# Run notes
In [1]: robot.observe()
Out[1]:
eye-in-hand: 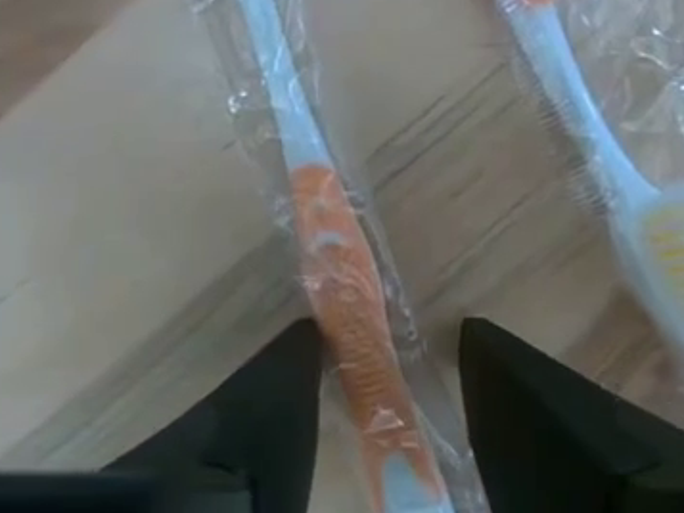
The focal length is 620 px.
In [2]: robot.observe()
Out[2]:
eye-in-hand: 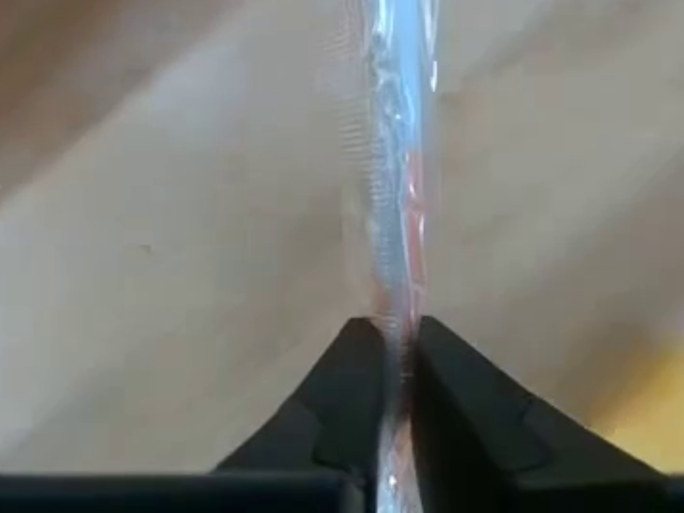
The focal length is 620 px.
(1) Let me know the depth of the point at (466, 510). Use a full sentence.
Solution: The distance between the camera and the point at (466, 510) comes out to 7.0 cm.
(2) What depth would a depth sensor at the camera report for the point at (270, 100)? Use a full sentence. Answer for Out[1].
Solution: In camera coordinates, the point at (270, 100) has a depth of 9.7 cm.
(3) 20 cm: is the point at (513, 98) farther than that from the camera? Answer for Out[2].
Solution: No.
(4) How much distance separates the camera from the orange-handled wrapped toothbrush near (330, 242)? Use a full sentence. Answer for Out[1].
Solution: From where the picture was taken, the orange-handled wrapped toothbrush near (330, 242) is about 10.2 cm away.
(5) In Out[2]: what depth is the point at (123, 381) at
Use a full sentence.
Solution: The point at (123, 381) appears at a camera distance of 14.5 cm.
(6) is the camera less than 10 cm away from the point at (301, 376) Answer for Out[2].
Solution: No.
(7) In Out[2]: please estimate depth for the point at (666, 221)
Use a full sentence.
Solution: Looking through the camera, the point at (666, 221) is about 15.5 cm away.
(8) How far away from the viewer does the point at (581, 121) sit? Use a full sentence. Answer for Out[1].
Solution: The z-distance from the camera to the point at (581, 121) is 9.9 cm.
